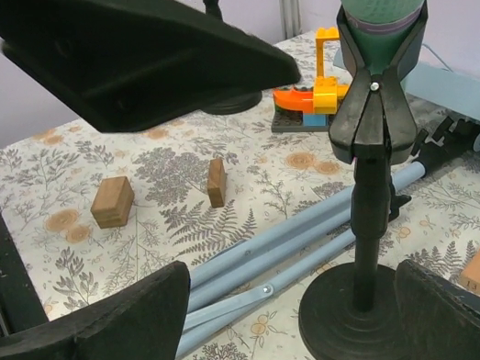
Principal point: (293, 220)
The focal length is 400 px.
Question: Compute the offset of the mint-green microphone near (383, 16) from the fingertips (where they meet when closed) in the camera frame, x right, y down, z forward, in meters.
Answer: 0.038, -0.103, 0.014

